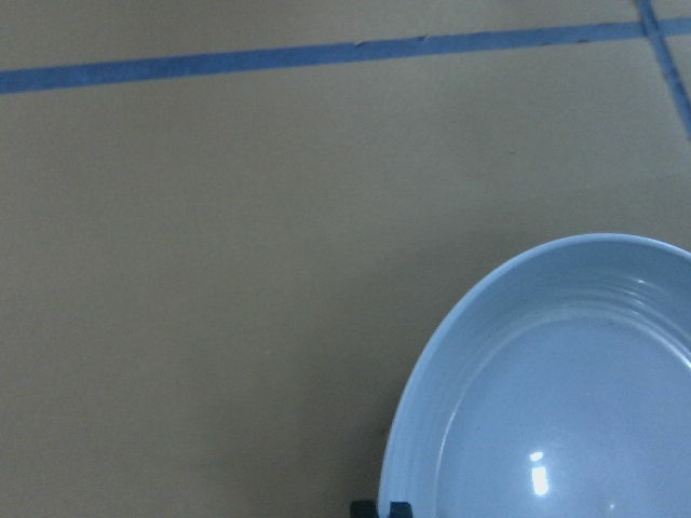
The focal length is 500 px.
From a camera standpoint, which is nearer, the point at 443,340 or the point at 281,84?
the point at 443,340

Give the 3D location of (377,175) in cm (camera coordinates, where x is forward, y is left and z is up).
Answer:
(20.9, -1.3, 3.6)

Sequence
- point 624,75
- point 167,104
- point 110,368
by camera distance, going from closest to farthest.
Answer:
point 110,368 < point 167,104 < point 624,75

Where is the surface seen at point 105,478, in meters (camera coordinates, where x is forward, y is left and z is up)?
(0.162, 0.078, -0.070)

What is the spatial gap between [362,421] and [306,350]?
0.108 ft

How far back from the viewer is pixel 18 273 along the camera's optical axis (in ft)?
0.564

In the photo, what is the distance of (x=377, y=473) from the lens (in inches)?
7.12

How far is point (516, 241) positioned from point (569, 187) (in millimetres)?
40

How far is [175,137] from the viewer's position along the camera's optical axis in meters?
0.195

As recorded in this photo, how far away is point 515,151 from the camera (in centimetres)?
22.7

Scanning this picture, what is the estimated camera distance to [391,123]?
0.217 m

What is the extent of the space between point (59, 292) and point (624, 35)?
11.38 inches

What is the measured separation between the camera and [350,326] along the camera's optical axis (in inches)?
7.52

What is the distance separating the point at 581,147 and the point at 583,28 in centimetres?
6.8

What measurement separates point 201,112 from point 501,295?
0.445 feet

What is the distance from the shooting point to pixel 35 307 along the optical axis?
0.559 feet

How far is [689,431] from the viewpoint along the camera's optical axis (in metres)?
0.204

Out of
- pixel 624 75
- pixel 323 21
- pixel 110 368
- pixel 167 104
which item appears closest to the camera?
pixel 110 368

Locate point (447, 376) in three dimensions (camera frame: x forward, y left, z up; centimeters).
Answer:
(18.0, -3.6, -4.1)

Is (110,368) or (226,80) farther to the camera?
(226,80)

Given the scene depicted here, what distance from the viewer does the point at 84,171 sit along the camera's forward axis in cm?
18.5

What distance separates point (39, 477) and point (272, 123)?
149 millimetres

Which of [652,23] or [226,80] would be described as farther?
[652,23]
